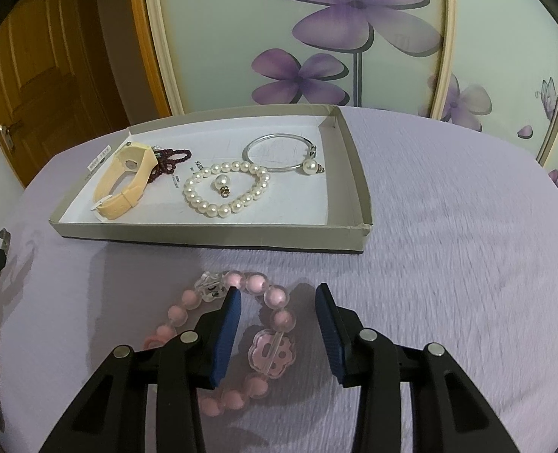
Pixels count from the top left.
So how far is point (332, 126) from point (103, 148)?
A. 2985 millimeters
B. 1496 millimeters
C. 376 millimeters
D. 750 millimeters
C
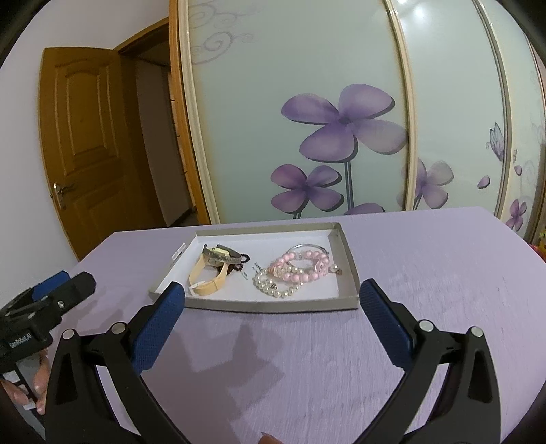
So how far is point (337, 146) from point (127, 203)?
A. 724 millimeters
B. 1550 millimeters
B
